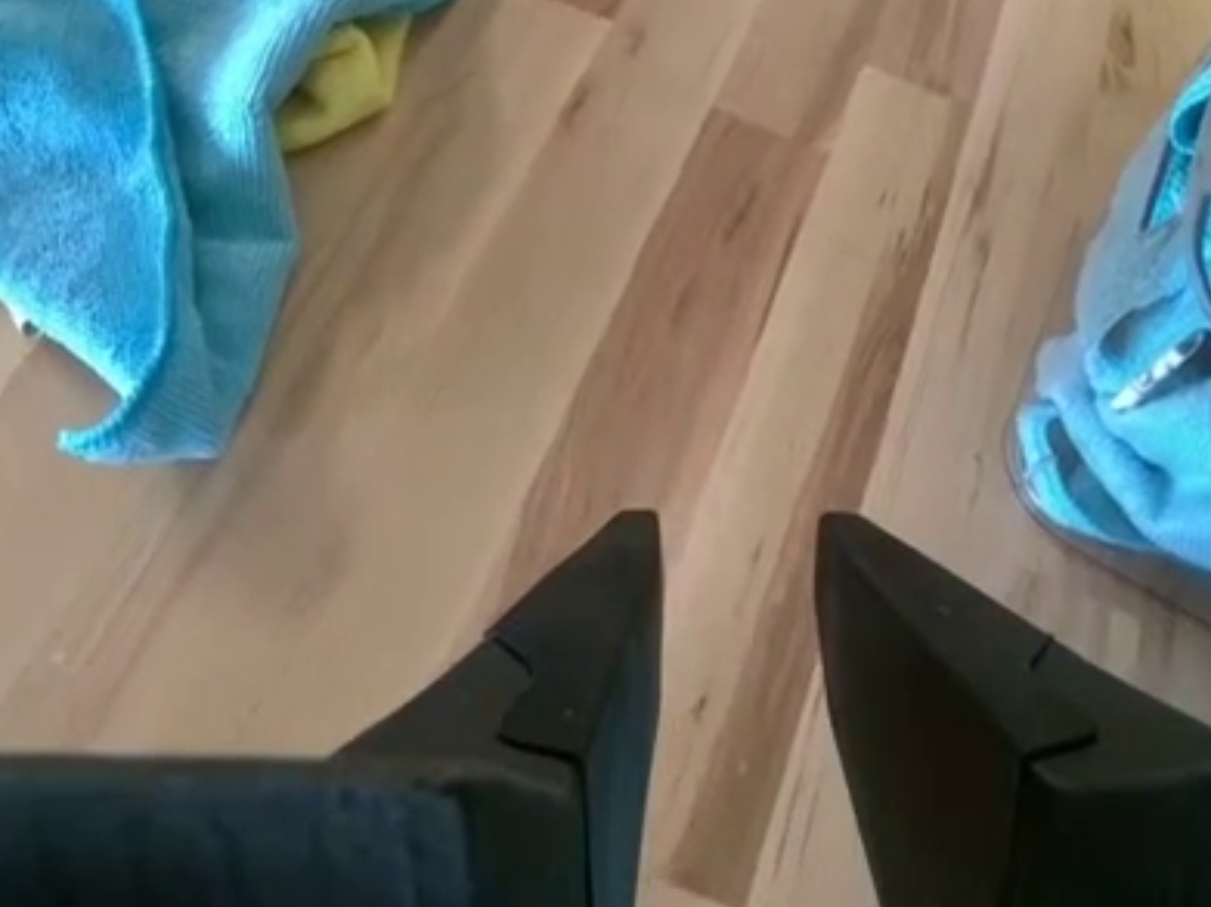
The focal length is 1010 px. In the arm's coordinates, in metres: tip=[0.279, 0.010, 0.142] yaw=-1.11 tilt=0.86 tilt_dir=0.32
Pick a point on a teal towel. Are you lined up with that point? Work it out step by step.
Teal towel: at (29, 38)
Spot straight below the gripper: (595, 770)
Error right in the image ≈ -0.163 m
Error up in the image ≈ 0.171 m
Image right, in the arm's axes = (cos(yaw), sin(yaw)) = (cos(-1.11), sin(-1.11)) = (0.445, -0.896)
Image up, in the arm's axes = (-sin(yaw), cos(yaw)) = (0.896, 0.445)
Move = error right × image right + error up × image up = -0.163 × (0.445, -0.896) + 0.171 × (0.896, 0.445) = (0.081, 0.222) m
New position = tip + move = (0.279, 0.010) + (0.081, 0.222) = (0.360, 0.232) m
Length of the move = √(0.081² + 0.222²) = 0.236 m
Lined up (within 0.02 m)? 0.236 ≥ 0.02, so no
